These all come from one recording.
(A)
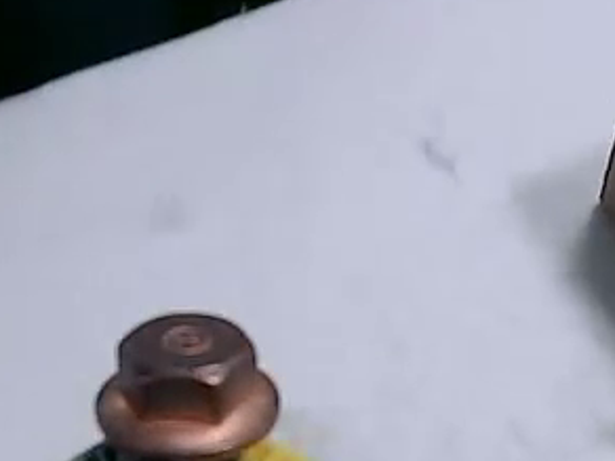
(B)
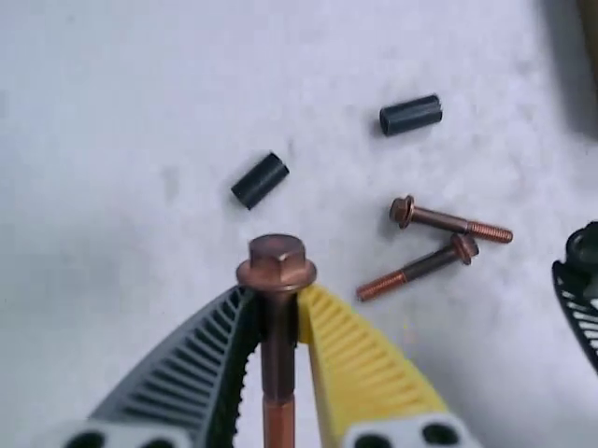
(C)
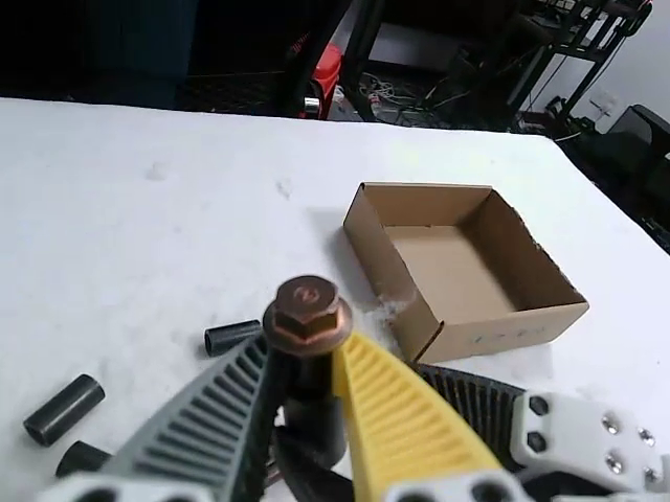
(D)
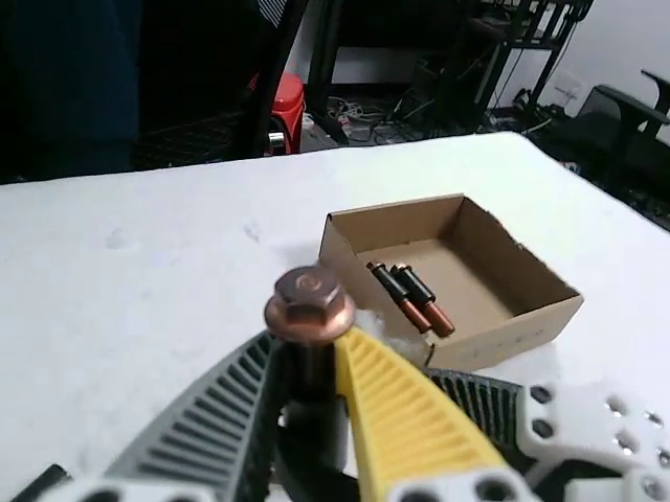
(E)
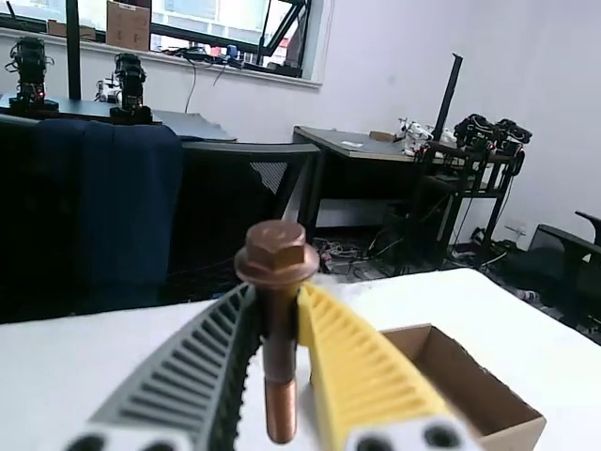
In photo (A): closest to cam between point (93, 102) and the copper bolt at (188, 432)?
The copper bolt at (188, 432)

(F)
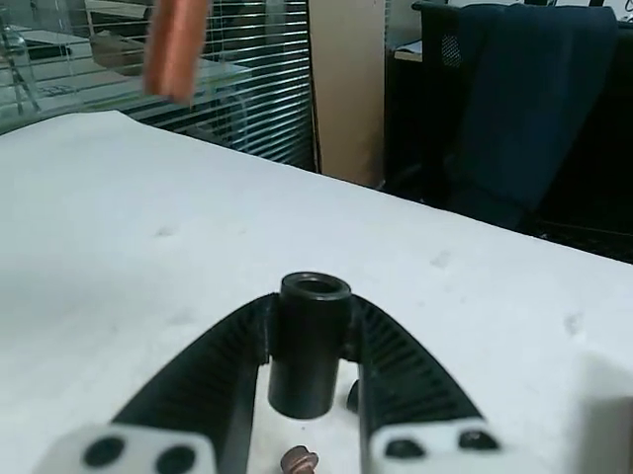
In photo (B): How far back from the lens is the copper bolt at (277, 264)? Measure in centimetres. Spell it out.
Eleven centimetres

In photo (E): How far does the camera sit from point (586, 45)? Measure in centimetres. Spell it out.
Two hundred thirty centimetres

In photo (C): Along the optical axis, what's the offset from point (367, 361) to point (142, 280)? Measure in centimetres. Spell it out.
Twenty-one centimetres

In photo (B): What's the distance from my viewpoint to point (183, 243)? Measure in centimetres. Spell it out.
Twenty-six centimetres

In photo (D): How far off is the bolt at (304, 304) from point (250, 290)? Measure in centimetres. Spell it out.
Twenty-seven centimetres

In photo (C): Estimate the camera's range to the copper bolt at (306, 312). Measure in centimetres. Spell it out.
Eleven centimetres

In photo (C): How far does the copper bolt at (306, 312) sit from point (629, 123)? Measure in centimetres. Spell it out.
Two hundred twenty-four centimetres

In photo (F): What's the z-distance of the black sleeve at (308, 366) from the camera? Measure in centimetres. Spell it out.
Twelve centimetres

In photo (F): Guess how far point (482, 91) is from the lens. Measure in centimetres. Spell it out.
Fifty centimetres

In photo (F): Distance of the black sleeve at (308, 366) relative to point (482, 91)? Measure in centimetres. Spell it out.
Forty-seven centimetres

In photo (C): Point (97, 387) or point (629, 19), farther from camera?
Point (629, 19)

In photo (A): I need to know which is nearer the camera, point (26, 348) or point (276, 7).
Point (26, 348)

